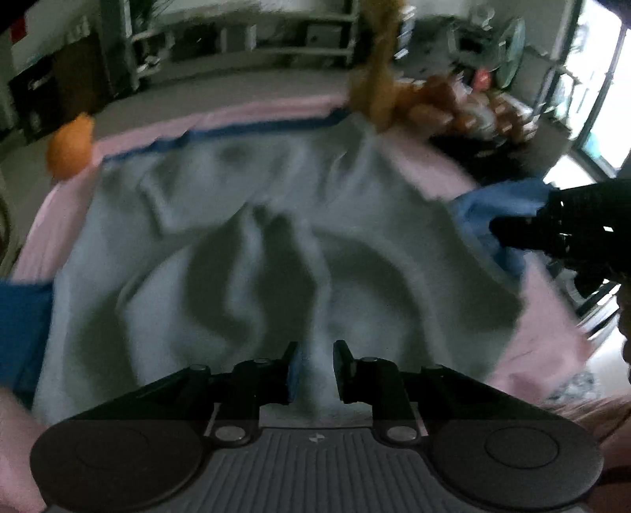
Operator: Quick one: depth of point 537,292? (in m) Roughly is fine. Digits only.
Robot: 0.28
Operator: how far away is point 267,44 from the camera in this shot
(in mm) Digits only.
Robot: 1642
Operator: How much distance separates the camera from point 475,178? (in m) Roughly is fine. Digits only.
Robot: 0.40
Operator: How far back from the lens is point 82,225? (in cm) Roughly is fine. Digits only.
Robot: 28
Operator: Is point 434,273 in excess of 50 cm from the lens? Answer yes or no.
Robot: no
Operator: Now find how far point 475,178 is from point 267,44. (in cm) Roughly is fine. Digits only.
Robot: 210
